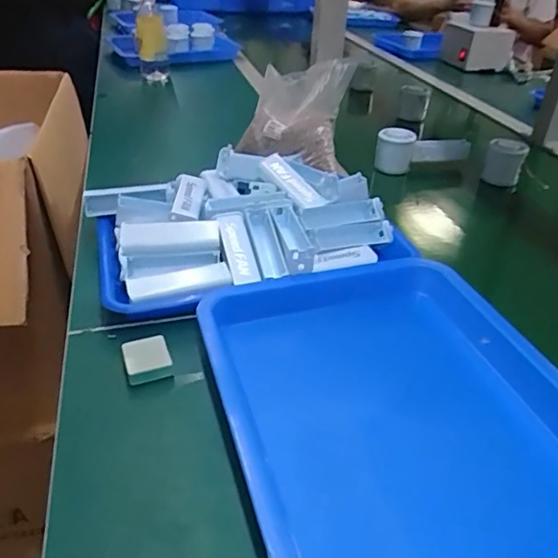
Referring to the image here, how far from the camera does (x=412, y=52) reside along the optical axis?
1549mm

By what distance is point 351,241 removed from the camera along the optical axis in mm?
587

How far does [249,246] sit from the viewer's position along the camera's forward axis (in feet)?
1.82

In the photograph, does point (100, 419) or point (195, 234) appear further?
point (195, 234)

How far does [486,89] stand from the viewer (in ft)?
5.06

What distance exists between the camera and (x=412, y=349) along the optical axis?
20.27 inches

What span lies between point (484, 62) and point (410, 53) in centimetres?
22.9

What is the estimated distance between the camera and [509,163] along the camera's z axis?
0.81 metres

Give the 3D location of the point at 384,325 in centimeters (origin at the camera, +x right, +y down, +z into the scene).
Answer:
(10.5, 4.7, 52.6)

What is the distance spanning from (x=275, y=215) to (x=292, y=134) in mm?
192

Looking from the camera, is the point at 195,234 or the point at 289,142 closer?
the point at 195,234

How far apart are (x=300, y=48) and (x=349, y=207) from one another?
1.68 meters

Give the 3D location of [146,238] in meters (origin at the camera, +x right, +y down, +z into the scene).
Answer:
(-0.138, -0.042, 0.549)

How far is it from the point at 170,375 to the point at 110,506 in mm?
119

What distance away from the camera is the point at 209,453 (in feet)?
1.26

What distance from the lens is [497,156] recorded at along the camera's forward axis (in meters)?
0.82

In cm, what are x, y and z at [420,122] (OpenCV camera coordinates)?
(29.1, -32.2, 108.5)

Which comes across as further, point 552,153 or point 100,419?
point 552,153

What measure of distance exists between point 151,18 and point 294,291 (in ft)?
3.40

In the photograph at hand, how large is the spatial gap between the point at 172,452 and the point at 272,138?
0.50 m

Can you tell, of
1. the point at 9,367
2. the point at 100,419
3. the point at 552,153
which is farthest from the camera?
the point at 552,153

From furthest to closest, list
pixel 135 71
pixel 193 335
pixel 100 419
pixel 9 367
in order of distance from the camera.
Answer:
pixel 135 71 > pixel 9 367 > pixel 193 335 > pixel 100 419

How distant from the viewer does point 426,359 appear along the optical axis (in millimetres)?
507
